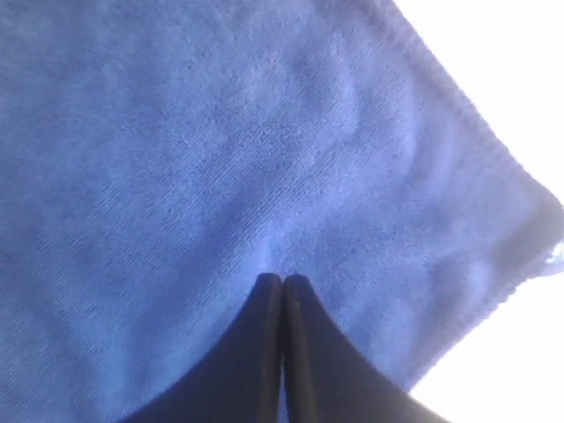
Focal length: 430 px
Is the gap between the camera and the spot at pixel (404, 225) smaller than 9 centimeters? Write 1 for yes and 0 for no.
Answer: 0
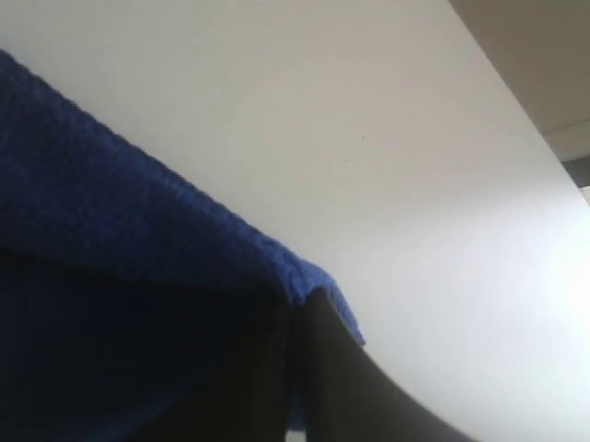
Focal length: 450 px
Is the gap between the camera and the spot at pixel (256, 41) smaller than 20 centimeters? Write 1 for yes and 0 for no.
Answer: 1
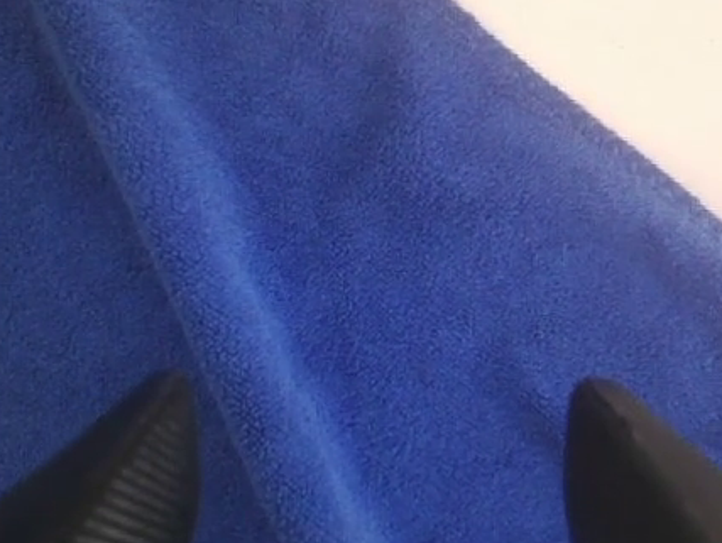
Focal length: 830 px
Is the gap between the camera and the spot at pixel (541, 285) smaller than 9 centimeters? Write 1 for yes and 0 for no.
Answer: 0
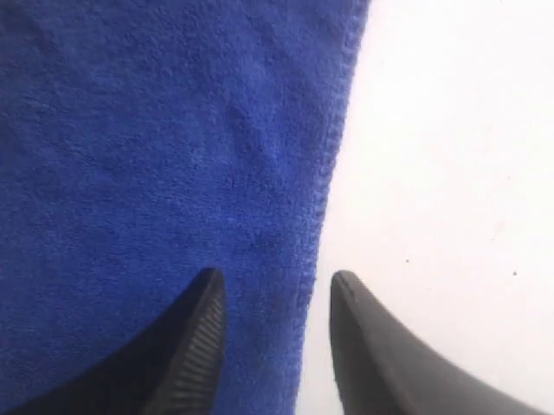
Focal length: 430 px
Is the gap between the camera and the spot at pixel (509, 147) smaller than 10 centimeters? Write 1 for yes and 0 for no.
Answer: 0
